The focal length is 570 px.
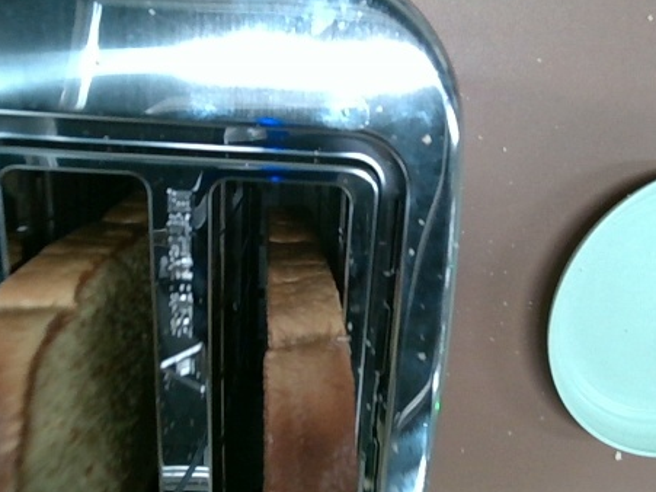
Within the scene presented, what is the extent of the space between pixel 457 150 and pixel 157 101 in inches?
3.00

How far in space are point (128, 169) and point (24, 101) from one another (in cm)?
2.8

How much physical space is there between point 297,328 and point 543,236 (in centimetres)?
26.1

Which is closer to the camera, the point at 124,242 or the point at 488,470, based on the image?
the point at 124,242

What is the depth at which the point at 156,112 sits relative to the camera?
0.138m

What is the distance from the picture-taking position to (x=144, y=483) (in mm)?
185

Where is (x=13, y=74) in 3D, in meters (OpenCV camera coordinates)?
(-0.073, -0.040, 0.135)

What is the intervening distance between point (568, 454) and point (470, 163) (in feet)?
0.735

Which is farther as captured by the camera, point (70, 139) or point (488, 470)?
point (488, 470)

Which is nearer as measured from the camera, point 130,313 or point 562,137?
point 130,313

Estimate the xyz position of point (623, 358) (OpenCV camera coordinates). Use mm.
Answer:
(198, 76, 366)

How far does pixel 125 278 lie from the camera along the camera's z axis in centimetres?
16.3

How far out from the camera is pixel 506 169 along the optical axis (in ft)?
1.101

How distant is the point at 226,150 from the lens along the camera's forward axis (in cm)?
14.2

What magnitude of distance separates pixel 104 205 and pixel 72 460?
0.080 meters

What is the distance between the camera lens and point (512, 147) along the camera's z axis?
33.3 cm

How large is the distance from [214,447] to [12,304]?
0.069 metres

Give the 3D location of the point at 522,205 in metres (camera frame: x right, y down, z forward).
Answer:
(0.119, -0.024, 0.342)

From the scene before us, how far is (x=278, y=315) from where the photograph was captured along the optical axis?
13.4 centimetres

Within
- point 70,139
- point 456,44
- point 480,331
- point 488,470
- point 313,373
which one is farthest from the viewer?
point 488,470

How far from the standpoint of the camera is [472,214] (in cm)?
34.1

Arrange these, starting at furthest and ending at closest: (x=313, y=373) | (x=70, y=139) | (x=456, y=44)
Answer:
(x=456, y=44)
(x=70, y=139)
(x=313, y=373)

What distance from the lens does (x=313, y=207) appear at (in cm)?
17.0
